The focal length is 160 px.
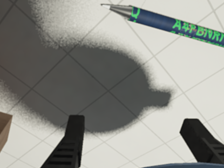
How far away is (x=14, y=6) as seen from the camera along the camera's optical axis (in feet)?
0.291

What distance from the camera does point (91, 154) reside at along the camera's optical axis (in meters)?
0.167

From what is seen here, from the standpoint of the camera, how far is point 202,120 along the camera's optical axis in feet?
0.498

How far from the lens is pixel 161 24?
9.5 cm

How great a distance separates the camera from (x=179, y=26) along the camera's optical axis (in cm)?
9.7

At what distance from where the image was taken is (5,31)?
96 millimetres

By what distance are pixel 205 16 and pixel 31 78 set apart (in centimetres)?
12.8

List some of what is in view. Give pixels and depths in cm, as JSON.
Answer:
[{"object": "pen", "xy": [178, 27], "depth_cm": 9.7}]

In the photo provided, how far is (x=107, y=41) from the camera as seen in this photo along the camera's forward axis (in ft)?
0.346

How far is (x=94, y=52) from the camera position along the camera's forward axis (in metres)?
0.109

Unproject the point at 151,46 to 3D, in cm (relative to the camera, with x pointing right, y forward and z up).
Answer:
(2.7, 11.0, 2.6)

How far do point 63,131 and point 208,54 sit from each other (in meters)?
0.136

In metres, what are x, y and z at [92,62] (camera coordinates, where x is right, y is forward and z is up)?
(-0.015, 0.113, 0.016)

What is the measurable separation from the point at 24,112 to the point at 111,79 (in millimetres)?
81
